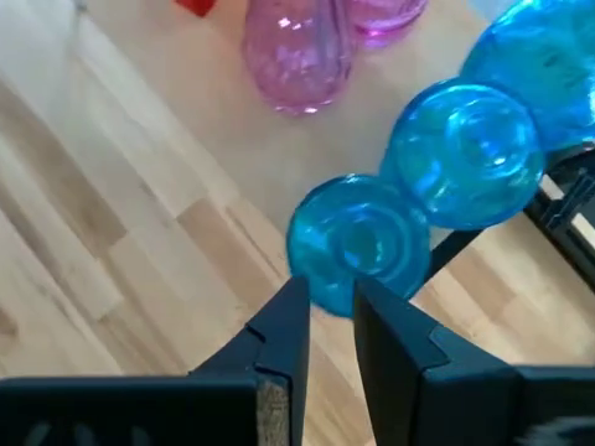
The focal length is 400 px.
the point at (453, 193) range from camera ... 173mm
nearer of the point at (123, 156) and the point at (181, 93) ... The point at (181, 93)
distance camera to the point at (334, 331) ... 394mm
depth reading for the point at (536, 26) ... 164mm
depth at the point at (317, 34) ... 204mm
